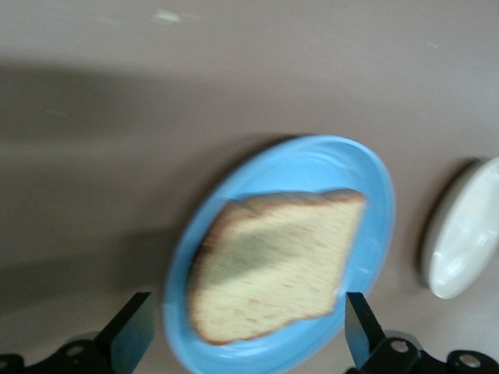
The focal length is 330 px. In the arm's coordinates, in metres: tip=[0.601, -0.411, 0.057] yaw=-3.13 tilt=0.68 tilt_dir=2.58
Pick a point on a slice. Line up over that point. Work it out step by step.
Slice: at (277, 260)
Going straight down, the gripper lands at: (214, 257)
Gap right in the image ~ 0.045 m
Gap up in the image ~ -0.024 m
Image right, in the arm's axes = (cos(yaw), sin(yaw)) = (cos(-3.13), sin(-3.13)) = (-1.000, -0.012)
Image up, in the arm's axes = (-sin(yaw), cos(yaw)) = (0.012, -1.000)
Move = gap right * image right + gap up * image up = 0.045 * (-1.000, -0.012) + (-0.024) * (0.012, -1.000) = (-0.045, 0.023) m
Goal = tip + move = (0.601, -0.411) + (-0.045, 0.023) = (0.556, -0.388) m
Distance to move = sqrt((-0.045)**2 + 0.023**2) = 0.051 m
Already lined up (within 0.02 m)? 0.051 >= 0.02, so no
